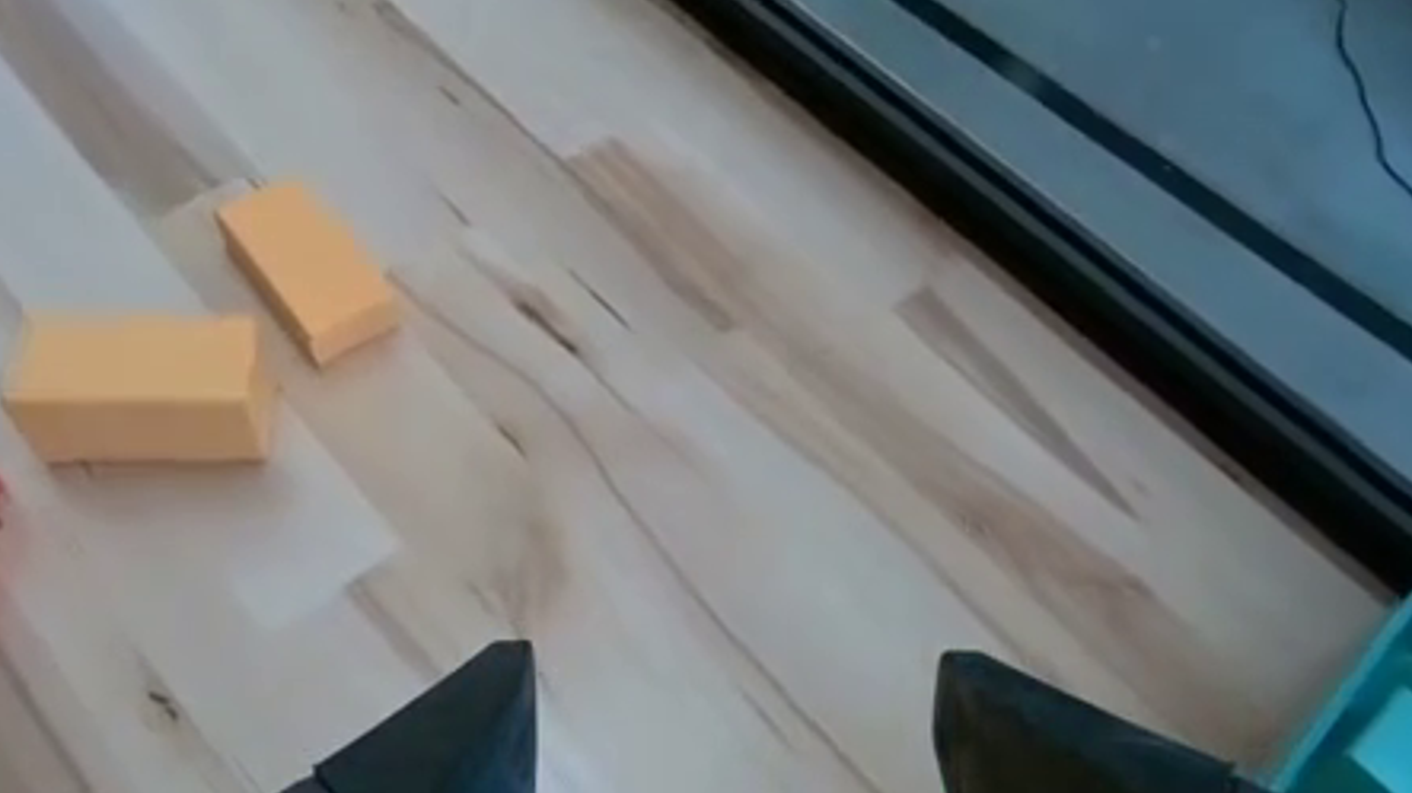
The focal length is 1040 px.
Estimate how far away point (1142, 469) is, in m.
0.333
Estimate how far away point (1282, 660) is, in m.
0.303
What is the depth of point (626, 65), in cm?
39.9
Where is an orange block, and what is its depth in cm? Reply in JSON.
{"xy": [135, 390], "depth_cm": 26.8}
